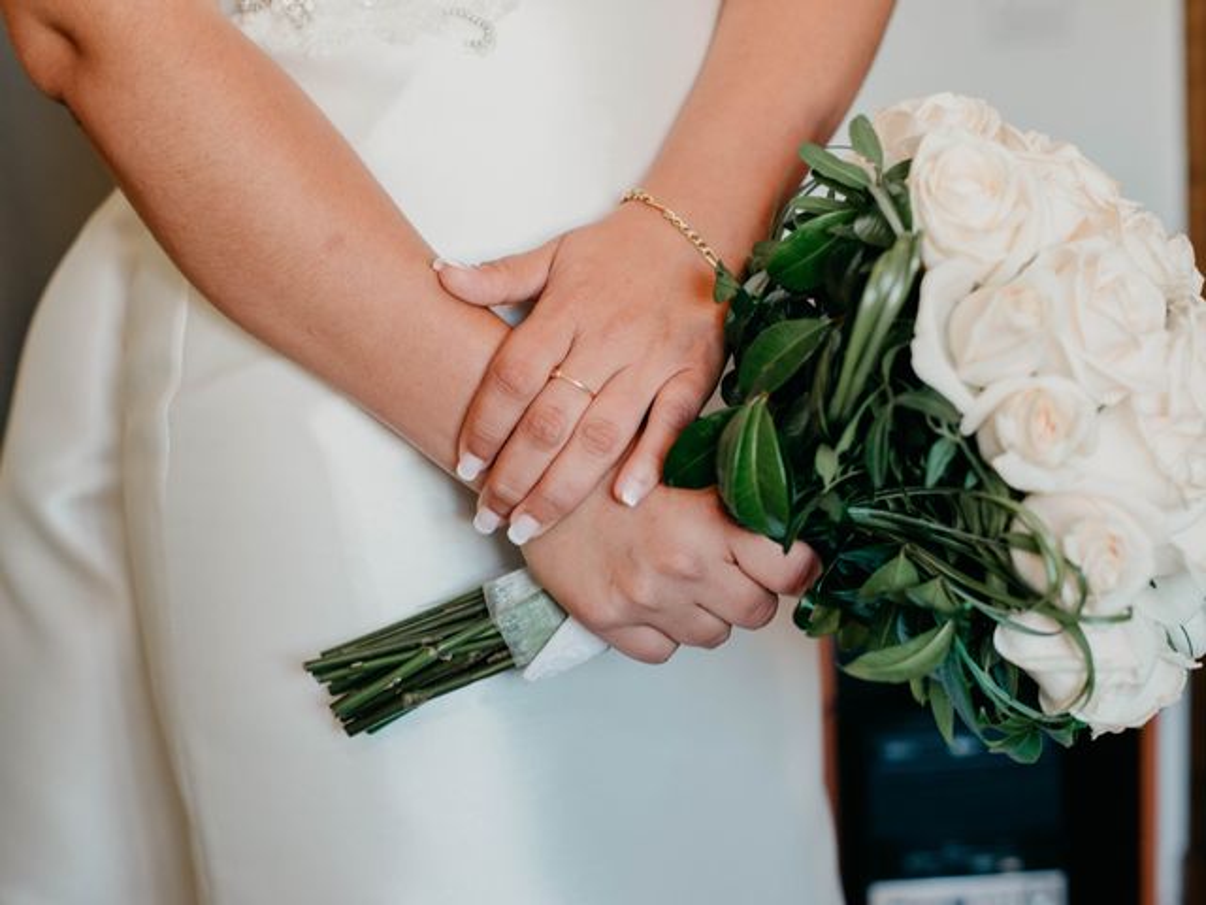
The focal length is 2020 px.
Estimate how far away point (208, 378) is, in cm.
86.8
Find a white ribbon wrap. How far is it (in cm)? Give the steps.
Pixel: (537, 626)
Endpoints: (488, 581), (581, 664)
Size in the image = √((581 − 488)² + (664 − 581)²) = 125 px
Physical size ≈ 5.2 cm
Distance from the camera = focal length × physical size ÷ size in the image = 2020 × 5.2 ÷ 125 = 84.0 cm
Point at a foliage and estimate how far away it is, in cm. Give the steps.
Pixel: (869, 457)
Endpoints: (801, 151), (988, 745)
Size in the image = √((988 − 801)² + (745 − 151)²) = 623 px
Physical size ≈ 23.8 cm
Distance from the camera = focal length × physical size ÷ size in the image = 2020 × 23.8 ÷ 623 = 77.2 cm
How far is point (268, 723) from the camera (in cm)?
85.2
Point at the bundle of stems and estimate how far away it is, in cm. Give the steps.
Pixel: (411, 662)
Endpoints: (332, 694), (496, 628)
Size in the image = √((496 − 332)² + (694 − 628)²) = 177 px
Physical size ≈ 7.3 cm
Distance from the camera = focal length × physical size ÷ size in the image = 2020 × 7.3 ÷ 177 = 83.3 cm
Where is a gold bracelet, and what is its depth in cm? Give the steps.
Pixel: (673, 223)
Endpoints: (630, 189), (718, 261)
Size in the image = √((718 − 630)² + (261 − 189)²) = 114 px
Physical size ≈ 4.9 cm
Distance from the camera = focal length × physical size ÷ size in the image = 2020 × 4.9 ÷ 114 = 86.8 cm
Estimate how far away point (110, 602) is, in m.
0.94
